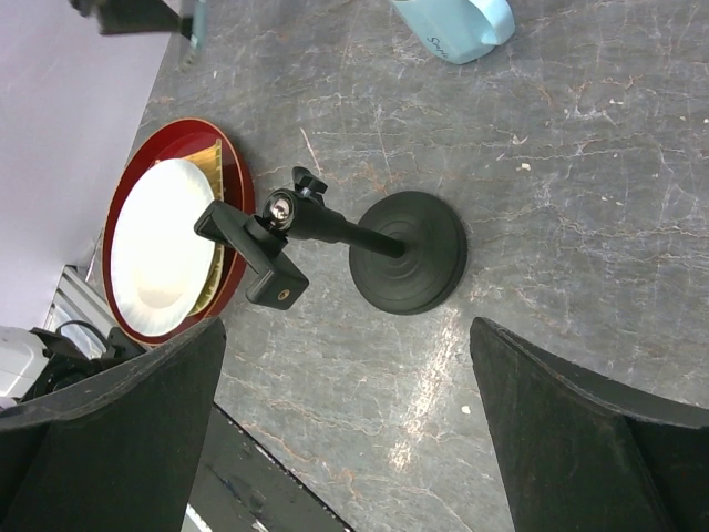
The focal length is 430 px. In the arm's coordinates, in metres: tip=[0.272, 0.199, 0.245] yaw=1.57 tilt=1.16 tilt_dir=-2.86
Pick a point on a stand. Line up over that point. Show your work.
Stand: pixel (366, 238)
Spot straight below the gripper: (508, 344)
Gap right in the image ≈ -0.077 m
Gap up in the image ≈ 0.078 m
Image right, in the arm's axes = (cos(yaw), sin(yaw)) = (cos(1.57), sin(1.57)) = (0.001, 1.000)
Image up, in the arm's axes = (-sin(yaw), cos(yaw)) = (-1.000, 0.001)
Move = gap right · image right + gap up · image up = -0.077 · (0.001, 1.000) + 0.078 · (-1.000, 0.001) = (-0.078, -0.077) m
Goal = tip + move = (0.272, 0.199) + (-0.078, -0.077) = (0.194, 0.122) m
Distance to move = √((-0.078)² + (-0.077)²) = 0.110 m
Lined up already (within 0.02 m)? 0.110 ≥ 0.02, so no
